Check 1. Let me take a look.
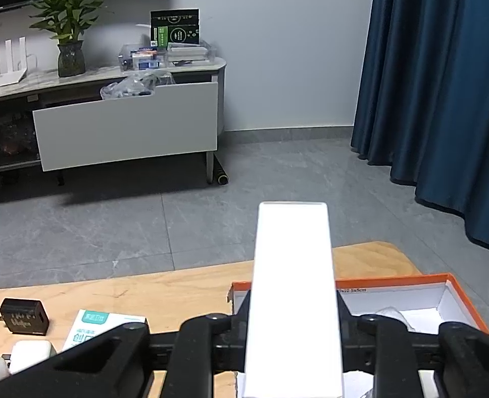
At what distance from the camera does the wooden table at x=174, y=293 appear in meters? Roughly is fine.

0.40 metres

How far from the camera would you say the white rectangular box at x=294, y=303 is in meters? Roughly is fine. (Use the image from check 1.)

0.10 metres

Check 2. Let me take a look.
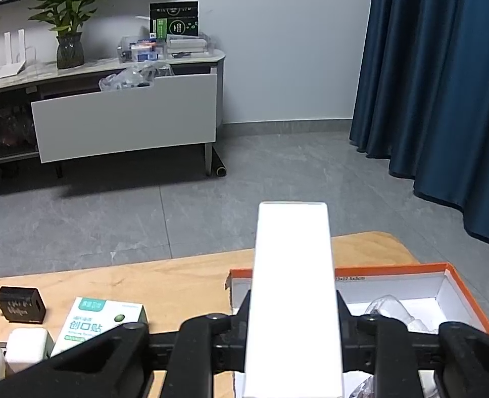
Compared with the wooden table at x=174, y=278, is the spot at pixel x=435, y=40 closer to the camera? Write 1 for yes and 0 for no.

0

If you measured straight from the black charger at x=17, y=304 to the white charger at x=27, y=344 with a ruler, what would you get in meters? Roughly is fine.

0.06 metres

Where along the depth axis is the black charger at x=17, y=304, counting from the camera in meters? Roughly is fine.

0.32 metres

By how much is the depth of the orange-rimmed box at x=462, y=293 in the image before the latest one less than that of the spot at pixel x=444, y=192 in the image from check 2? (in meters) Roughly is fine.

0.96 metres

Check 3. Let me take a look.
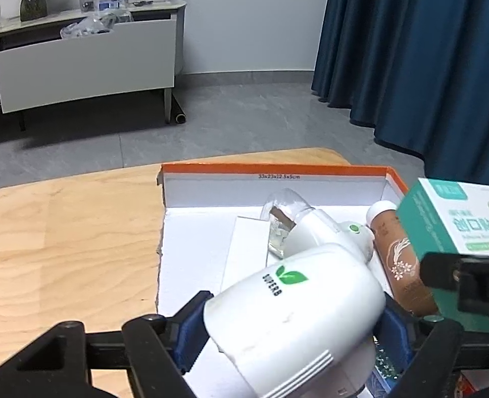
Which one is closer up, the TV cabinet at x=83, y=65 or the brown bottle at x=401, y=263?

the brown bottle

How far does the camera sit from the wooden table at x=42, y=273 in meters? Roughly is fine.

0.29 metres

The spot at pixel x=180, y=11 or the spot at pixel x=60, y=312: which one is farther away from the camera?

the spot at pixel x=180, y=11

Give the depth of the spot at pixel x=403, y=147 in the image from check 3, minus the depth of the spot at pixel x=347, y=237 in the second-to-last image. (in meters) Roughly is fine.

0.88 metres

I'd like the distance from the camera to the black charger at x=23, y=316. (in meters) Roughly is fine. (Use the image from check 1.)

0.32 metres

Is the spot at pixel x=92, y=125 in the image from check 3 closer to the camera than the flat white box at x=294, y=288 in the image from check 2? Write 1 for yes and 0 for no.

0

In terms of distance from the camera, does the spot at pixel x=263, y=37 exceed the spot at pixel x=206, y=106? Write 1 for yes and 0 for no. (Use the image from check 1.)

1

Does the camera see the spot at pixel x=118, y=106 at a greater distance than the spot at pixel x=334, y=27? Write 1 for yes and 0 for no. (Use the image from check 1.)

0

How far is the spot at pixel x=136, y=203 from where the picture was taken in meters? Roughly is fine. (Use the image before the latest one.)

1.27 metres

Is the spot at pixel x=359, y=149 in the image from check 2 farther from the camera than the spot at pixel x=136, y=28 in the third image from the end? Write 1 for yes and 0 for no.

1

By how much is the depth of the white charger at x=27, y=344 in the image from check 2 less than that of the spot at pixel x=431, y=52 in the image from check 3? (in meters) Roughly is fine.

0.85 metres

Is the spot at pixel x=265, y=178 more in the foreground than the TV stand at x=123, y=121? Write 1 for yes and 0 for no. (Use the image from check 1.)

0

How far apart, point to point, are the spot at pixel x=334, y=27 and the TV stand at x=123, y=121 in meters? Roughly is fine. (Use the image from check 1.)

1.06 metres

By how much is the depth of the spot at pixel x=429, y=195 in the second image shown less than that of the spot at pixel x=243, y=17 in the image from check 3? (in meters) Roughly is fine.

0.26 metres

